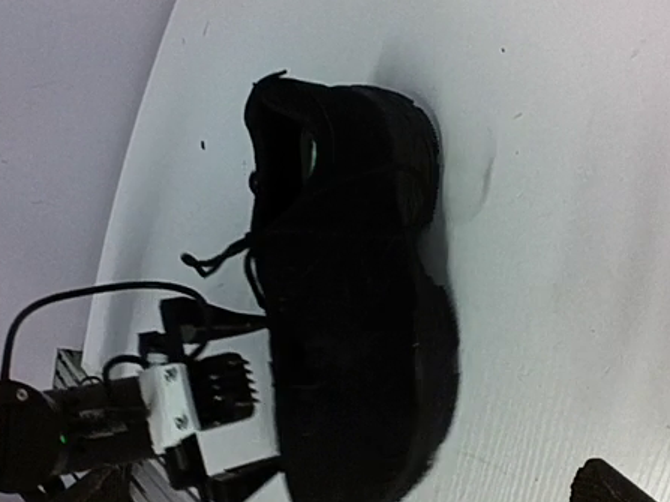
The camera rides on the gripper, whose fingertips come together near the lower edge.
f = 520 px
Question: What forward advance puts the fingertips level with the white block at <171, 403>? No need to be exact.
Answer: 4 inches

Question: Should the TCP slide left or right to align with the white block at <171, 403>?
Answer: left

